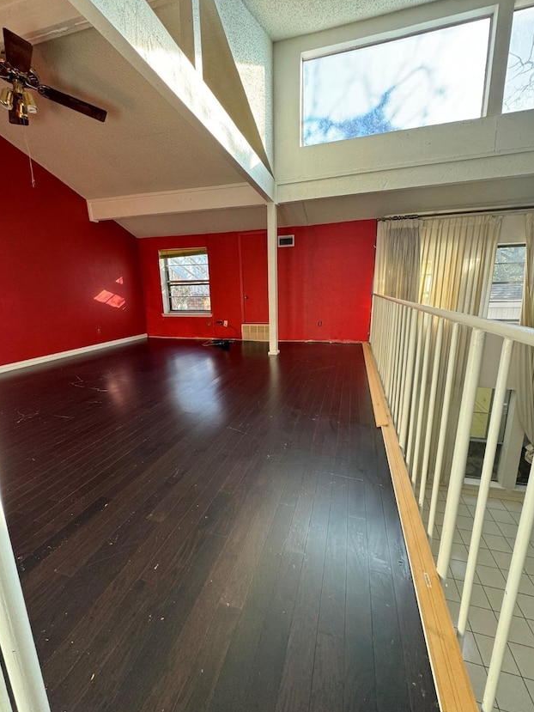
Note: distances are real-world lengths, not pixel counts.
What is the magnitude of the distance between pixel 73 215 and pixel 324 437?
5531 mm

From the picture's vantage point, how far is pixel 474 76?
352 centimetres

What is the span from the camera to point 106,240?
5.59 m

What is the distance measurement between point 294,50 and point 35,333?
17.8 feet

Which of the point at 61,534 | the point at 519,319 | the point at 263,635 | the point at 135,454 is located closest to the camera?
the point at 263,635

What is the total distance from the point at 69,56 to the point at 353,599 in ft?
15.7

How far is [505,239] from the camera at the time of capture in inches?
180

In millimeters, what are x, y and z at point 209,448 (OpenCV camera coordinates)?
(-397, 644, 2014)

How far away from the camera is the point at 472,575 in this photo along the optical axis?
2.68 feet

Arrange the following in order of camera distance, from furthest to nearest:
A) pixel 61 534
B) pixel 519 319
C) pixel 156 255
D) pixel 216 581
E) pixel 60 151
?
pixel 156 255
pixel 519 319
pixel 60 151
pixel 61 534
pixel 216 581

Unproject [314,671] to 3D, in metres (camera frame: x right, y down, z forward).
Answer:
(0.14, 0.91, 0.84)

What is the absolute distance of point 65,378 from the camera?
3.72 m

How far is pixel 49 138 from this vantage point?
3838 millimetres

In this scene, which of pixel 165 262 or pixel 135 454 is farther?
pixel 165 262

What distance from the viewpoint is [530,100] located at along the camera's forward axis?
11.1ft

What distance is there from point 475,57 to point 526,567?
19.9ft

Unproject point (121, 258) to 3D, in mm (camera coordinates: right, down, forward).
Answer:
(-2989, -1995, 5943)

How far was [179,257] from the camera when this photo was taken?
20.6 feet

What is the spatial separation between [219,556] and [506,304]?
19.2ft

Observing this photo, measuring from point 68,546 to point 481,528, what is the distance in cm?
158

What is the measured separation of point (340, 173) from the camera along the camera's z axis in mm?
3957

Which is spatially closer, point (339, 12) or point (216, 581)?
point (216, 581)
